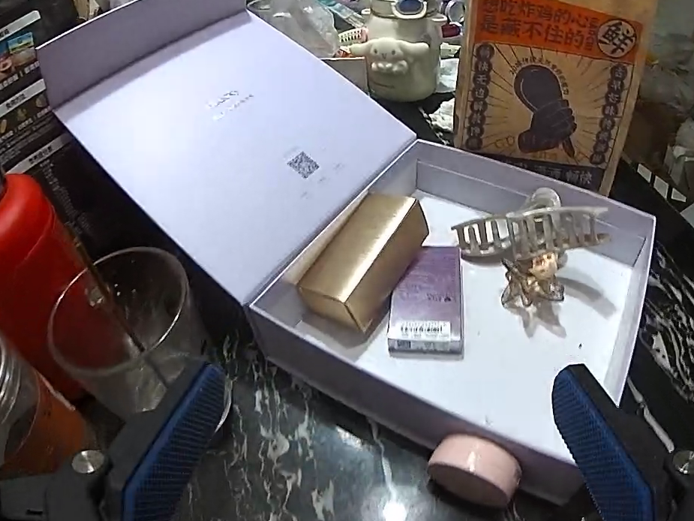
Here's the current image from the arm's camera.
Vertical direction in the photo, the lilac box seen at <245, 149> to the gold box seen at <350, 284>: down.
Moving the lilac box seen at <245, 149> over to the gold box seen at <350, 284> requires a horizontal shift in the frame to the right.
